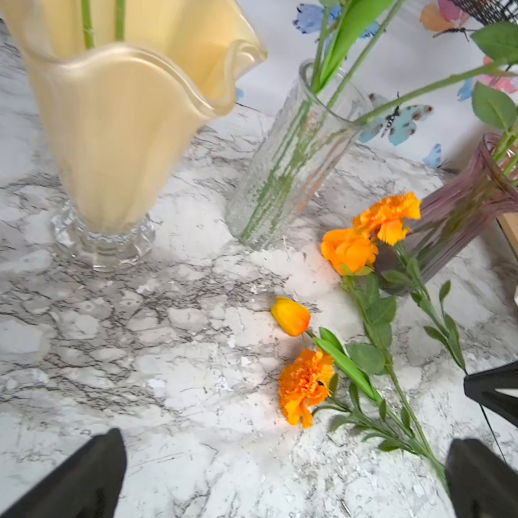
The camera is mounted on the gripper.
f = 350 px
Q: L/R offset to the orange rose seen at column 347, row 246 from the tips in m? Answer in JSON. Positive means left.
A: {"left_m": -0.078}
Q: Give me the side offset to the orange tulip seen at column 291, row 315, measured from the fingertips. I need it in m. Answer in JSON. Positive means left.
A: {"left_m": -0.008}
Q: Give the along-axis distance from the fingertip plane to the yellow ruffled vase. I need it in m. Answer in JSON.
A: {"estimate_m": 0.121}
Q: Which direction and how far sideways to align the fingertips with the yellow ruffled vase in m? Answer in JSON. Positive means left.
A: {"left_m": 0.077}
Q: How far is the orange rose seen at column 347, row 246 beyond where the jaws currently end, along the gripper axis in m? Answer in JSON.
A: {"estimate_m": 0.328}
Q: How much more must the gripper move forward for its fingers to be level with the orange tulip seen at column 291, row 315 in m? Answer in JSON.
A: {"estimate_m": 0.242}
